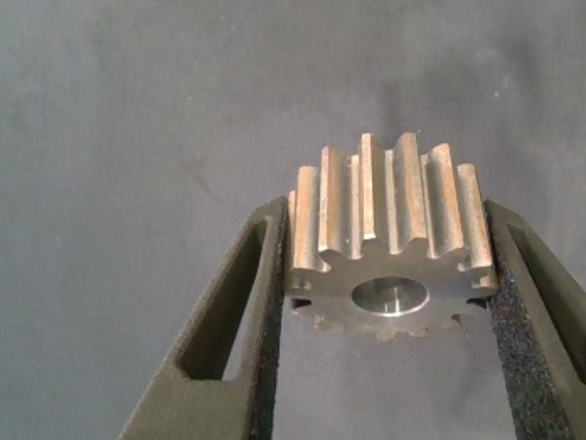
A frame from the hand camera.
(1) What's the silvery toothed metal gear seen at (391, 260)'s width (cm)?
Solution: 3.9 centimeters.
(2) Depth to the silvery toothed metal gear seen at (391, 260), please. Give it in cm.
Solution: 10.4 centimeters.
